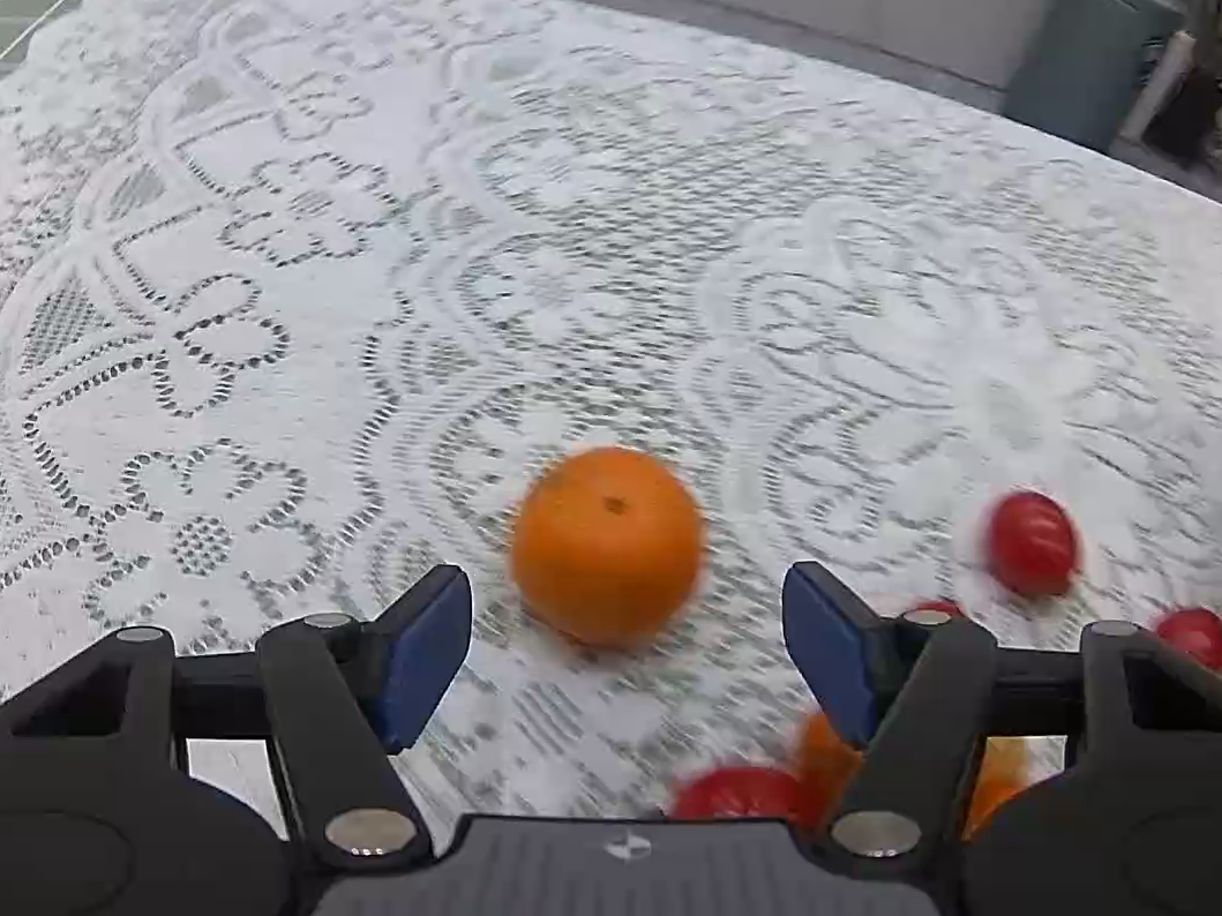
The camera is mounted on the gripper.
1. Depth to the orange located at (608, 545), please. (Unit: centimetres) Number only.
18.8
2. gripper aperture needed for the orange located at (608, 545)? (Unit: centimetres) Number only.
4.6
